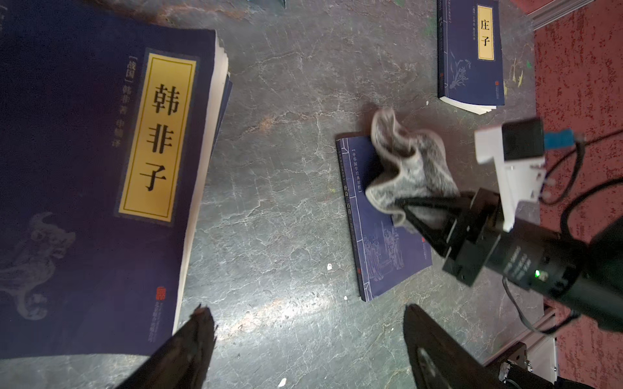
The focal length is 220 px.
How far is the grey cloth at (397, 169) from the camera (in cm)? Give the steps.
Actual span ≈ 10.4 cm
Edges: (366, 196), (437, 135)
Apparent span = √((437 - 366)² + (196 - 135)²) = 94 px
Distance from the camera = focal length · actual span / apparent span = 220 · 10.4 / 94 = 24.3 cm
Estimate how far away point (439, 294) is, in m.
0.350
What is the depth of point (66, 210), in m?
0.125
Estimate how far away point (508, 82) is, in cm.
49.0
